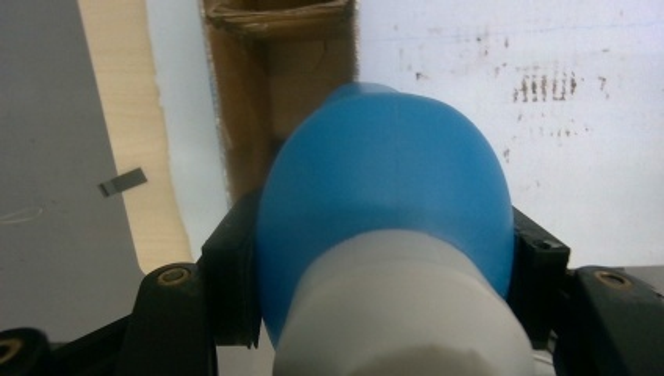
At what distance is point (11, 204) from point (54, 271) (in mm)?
262

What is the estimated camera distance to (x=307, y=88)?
0.394m

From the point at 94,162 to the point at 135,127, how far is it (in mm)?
813

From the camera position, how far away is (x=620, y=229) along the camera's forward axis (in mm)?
440

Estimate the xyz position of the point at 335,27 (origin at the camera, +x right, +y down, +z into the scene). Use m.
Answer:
(0.003, -0.142, 0.300)

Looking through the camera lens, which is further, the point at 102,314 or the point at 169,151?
the point at 102,314

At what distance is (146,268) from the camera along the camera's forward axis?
48.3 centimetres

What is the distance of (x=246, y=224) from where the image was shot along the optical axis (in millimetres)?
83

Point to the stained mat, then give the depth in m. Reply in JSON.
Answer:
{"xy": [548, 141], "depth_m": 0.411}

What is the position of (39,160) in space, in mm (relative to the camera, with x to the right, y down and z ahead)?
(-931, -88, 1072)

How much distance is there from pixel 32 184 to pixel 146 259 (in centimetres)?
94.9

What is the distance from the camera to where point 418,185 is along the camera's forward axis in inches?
2.83

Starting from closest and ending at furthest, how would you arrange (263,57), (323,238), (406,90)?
1. (323,238)
2. (263,57)
3. (406,90)

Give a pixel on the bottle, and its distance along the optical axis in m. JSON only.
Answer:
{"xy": [384, 195], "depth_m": 0.071}

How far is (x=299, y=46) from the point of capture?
38.1cm

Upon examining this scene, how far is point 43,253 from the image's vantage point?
3.805 feet

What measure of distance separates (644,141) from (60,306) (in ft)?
5.432

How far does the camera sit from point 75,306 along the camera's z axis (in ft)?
3.993

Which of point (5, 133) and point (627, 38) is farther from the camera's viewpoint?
point (5, 133)

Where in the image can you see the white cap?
(400,312)

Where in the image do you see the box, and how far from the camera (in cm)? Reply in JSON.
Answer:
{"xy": [274, 71], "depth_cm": 38.8}
